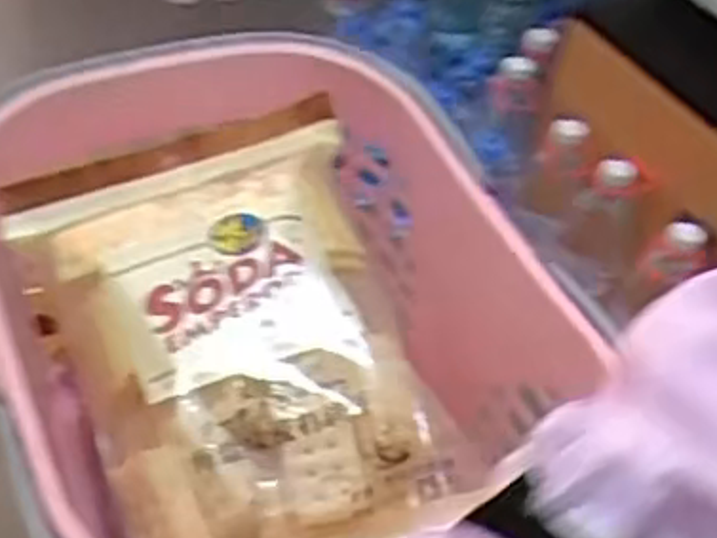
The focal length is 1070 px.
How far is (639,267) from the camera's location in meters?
1.418

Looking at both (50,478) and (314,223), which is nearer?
(50,478)

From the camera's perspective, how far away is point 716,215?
1.421m

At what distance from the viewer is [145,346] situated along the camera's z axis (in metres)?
0.511

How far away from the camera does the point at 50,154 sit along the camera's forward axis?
0.758 m

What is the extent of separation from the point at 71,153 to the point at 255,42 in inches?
6.37

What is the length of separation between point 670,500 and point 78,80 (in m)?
0.493

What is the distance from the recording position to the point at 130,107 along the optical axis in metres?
0.719

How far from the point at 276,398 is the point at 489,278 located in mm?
359

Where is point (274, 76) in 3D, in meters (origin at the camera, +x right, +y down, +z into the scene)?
(-0.057, -0.130, 0.734)

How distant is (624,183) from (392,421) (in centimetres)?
99.1

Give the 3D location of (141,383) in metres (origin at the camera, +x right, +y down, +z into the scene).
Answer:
(-0.104, 0.055, 0.506)

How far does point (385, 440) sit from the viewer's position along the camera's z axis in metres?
0.507

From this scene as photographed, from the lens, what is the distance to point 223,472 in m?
0.493

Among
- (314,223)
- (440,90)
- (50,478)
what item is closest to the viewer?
(50,478)

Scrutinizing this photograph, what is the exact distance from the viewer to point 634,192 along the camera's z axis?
4.656 ft

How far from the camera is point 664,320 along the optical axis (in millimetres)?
379

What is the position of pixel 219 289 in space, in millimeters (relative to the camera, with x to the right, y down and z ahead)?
(-69, 10, 527)

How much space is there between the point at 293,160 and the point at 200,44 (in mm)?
153

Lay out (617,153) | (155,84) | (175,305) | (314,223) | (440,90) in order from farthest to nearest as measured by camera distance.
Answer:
(440,90)
(617,153)
(155,84)
(314,223)
(175,305)

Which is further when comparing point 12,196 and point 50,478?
point 12,196

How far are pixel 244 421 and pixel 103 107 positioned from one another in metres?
0.297
